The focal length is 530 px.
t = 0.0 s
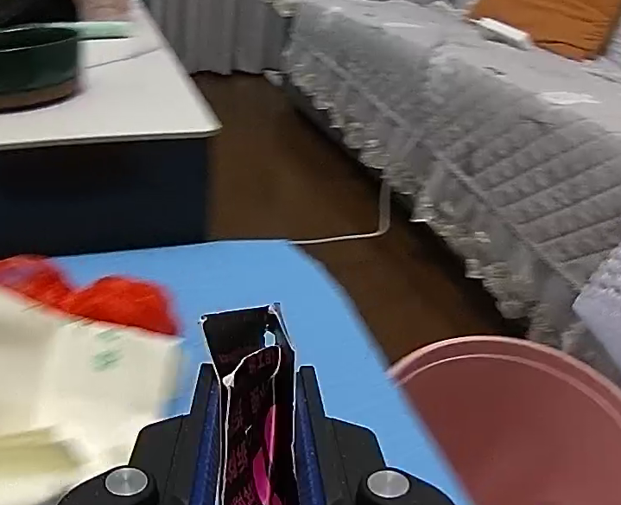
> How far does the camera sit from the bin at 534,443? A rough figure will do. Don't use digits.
Four hundred forty-two millimetres
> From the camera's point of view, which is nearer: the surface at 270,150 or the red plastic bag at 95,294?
The red plastic bag at 95,294
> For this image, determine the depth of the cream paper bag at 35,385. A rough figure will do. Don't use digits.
Two hundred thirty-six millimetres
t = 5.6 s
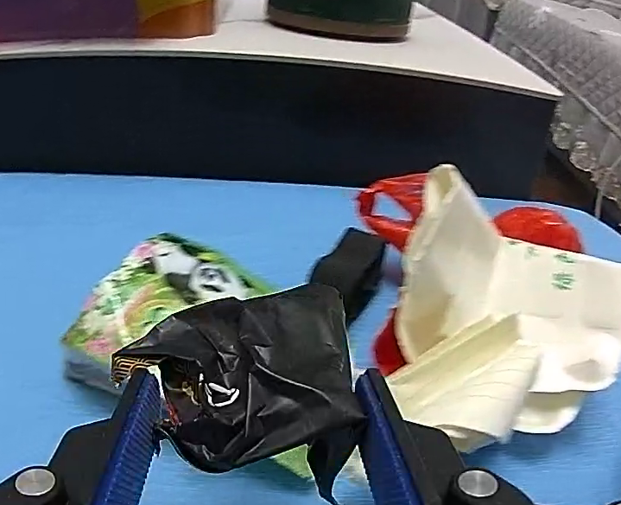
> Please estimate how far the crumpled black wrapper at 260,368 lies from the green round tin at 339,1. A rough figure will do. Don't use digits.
Three hundred ninety-one millimetres
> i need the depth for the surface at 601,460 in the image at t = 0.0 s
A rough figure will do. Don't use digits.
Three hundred eighty-three millimetres
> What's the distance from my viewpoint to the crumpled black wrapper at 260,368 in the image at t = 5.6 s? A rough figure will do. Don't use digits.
One hundred thirteen millimetres
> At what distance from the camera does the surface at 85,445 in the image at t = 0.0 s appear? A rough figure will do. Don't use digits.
Two hundred thirteen millimetres
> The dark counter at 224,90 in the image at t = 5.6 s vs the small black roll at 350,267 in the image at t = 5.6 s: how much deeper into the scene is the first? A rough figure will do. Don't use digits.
Ninety-nine millimetres
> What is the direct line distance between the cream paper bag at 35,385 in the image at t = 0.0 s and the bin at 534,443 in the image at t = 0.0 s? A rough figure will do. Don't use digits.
Four hundred nineteen millimetres
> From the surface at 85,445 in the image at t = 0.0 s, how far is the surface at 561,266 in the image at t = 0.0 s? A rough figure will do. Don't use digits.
Six hundred eighty-three millimetres
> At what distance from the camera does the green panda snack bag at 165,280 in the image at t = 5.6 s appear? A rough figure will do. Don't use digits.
Two hundred thirty-six millimetres
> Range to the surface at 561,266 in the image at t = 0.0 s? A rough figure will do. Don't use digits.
Seven hundred nine millimetres
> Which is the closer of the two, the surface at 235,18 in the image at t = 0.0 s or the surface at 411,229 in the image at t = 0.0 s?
The surface at 411,229 in the image at t = 0.0 s
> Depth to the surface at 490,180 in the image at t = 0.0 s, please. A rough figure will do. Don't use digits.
Eight hundred forty-four millimetres
